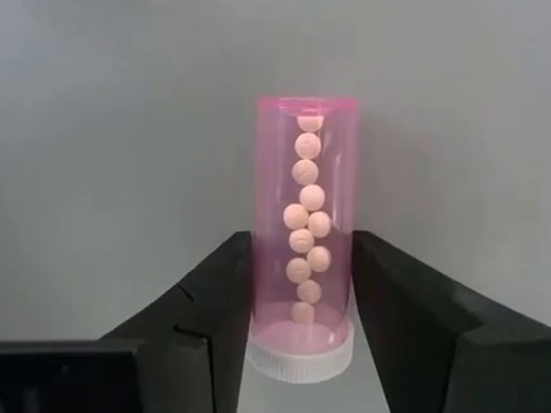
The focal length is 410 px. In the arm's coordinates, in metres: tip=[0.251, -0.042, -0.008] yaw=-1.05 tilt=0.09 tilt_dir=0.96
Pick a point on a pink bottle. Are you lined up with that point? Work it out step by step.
Pink bottle: pixel (304, 211)
Going straight down, the gripper lands at: (312, 255)
Gap right in the picture ~ -0.003 m
Gap up in the picture ~ 0.017 m
Picture right, in the arm's axes = (cos(yaw), sin(yaw)) = (cos(-1.05), sin(-1.05)) = (0.498, -0.867)
Picture up, in the arm's axes = (-sin(yaw), cos(yaw)) = (0.867, 0.498)
Move = gap right * picture right + gap up * picture up = -0.003 * (0.498, -0.867) + 0.017 * (0.867, 0.498) = (0.013, 0.011) m
Goal = tip + move = (0.251, -0.042) + (0.013, 0.011) = (0.264, -0.031) m
Distance to move = sqrt(0.013**2 + 0.011**2) = 0.017 m
Lined up (within 0.02 m)? 0.017 < 0.02, so yes
